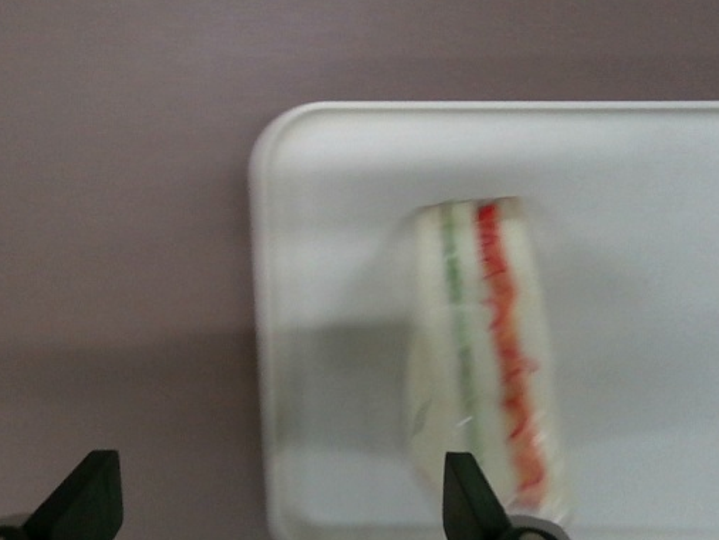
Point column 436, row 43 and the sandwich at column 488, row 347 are 14.2 cm apart.
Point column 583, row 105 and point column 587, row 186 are 3.9 cm apart.
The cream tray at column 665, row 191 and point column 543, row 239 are 6.3 cm apart.
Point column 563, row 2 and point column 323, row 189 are 13.9 cm apart.
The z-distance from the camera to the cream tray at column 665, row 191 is 28.2 cm.
